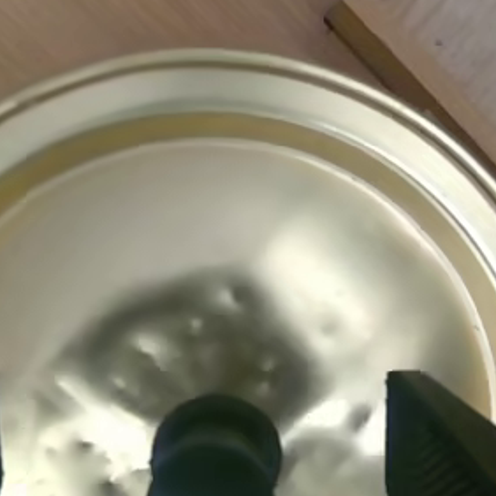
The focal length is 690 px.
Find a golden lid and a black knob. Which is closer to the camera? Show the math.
Golden lid: pixel (218, 233), depth ≈ 14.9 cm
Black knob: pixel (213, 477), depth ≈ 11.3 cm
Comparison: 11.3 < 14.9
Answer: black knob
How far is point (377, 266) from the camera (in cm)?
15.1
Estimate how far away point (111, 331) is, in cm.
14.6
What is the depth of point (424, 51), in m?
0.20
